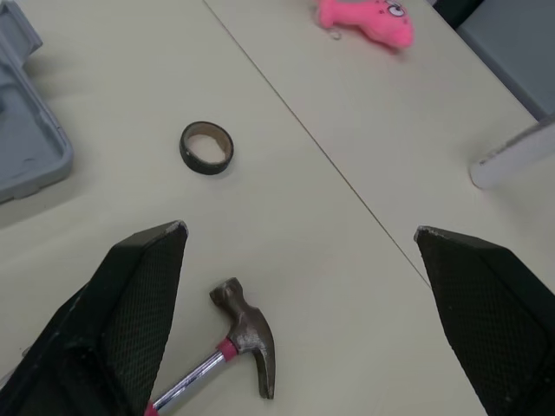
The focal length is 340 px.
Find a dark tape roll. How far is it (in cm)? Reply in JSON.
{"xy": [199, 127], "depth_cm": 26.6}
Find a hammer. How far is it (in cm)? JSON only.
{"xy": [249, 335], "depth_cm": 20.6}
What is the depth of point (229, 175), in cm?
26.5
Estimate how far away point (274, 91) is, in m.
0.324
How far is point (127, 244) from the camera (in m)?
0.075
